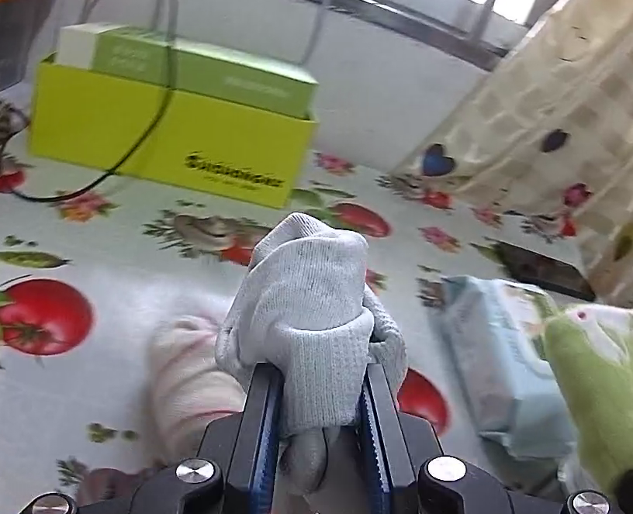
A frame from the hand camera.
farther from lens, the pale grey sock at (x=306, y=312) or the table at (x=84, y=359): the table
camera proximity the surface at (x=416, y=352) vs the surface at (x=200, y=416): the surface at (x=200, y=416)
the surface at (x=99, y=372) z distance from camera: 9.6 in
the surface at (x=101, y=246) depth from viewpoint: 13.1 in
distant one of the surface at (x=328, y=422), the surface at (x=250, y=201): the surface at (x=250, y=201)
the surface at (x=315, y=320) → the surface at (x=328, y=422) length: 1.0 in
